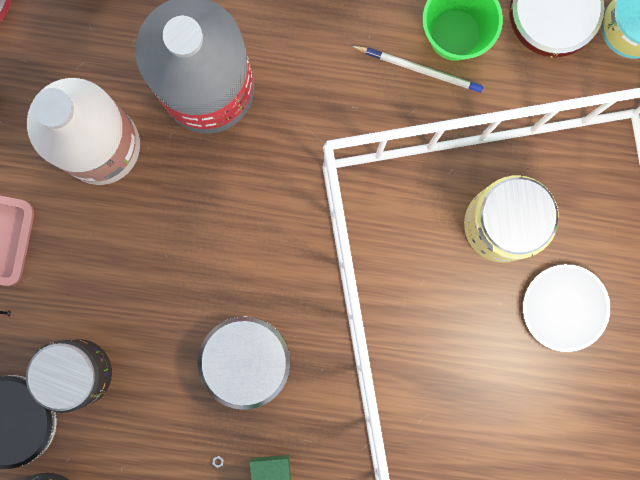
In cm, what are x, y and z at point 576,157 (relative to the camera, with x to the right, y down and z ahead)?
(24.1, -7.7, 167.1)

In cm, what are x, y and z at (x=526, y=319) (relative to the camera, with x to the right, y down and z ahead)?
(19.0, 7.3, 163.8)

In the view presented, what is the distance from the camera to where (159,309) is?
1665 millimetres

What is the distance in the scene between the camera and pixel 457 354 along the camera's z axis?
166.3cm

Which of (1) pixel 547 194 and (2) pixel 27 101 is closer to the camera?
(1) pixel 547 194

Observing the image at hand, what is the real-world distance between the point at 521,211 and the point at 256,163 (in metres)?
0.279

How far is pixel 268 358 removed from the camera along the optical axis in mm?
1628

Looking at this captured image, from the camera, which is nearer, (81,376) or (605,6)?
(81,376)

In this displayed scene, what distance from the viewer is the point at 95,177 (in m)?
1.587

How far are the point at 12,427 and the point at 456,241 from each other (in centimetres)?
44.5

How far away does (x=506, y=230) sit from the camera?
152.3 cm

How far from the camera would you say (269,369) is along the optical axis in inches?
64.07

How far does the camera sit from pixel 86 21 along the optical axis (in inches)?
65.98

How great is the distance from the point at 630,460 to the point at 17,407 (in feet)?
1.868

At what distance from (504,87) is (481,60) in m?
0.033

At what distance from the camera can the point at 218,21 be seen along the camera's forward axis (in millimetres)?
1418
